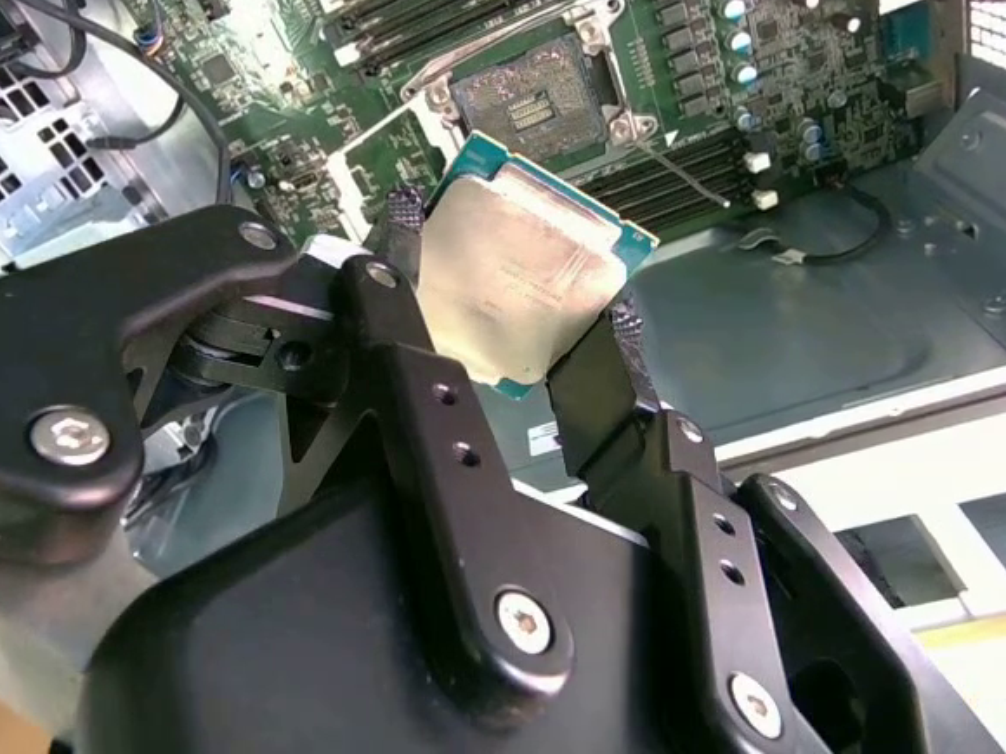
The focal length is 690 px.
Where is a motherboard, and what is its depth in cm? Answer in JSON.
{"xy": [701, 70], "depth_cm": 29.9}
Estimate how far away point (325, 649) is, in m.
0.06
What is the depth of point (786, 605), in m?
0.10
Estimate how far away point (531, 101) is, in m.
0.31
